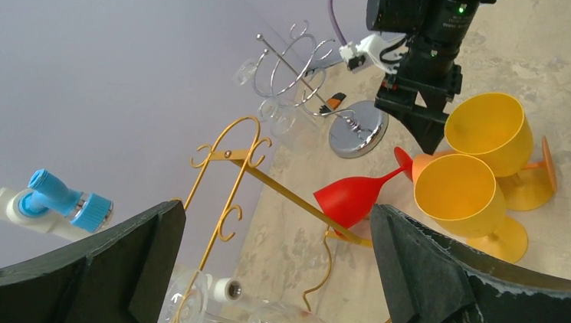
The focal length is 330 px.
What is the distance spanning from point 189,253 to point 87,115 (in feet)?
1.147

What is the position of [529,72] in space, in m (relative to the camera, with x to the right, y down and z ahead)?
(0.407, -0.148, 0.530)

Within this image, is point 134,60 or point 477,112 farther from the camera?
point 134,60

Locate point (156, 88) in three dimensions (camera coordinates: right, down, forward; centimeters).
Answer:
(-28.3, -16.1, 72.6)

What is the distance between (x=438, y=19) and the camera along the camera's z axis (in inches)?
14.26

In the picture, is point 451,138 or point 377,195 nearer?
point 451,138

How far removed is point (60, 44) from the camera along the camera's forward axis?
61.1 centimetres

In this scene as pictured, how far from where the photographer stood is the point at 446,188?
38.6cm

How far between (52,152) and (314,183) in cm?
51.2

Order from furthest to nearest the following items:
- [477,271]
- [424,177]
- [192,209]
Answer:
[192,209]
[424,177]
[477,271]

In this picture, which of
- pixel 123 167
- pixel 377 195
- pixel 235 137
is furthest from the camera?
pixel 235 137

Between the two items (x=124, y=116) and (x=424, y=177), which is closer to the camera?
(x=424, y=177)

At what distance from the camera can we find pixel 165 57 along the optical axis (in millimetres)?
748

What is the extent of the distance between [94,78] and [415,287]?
713mm

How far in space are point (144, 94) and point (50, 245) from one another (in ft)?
1.094

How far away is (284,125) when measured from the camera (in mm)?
586

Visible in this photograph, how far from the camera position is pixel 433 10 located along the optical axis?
361 millimetres

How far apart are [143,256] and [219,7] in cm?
88.4

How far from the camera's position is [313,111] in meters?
0.910

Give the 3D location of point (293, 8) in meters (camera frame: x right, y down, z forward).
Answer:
(0.024, -0.423, 0.903)

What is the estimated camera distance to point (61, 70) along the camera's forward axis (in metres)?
0.609

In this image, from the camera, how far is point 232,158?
1.190ft

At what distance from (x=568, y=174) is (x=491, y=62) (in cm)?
26.1
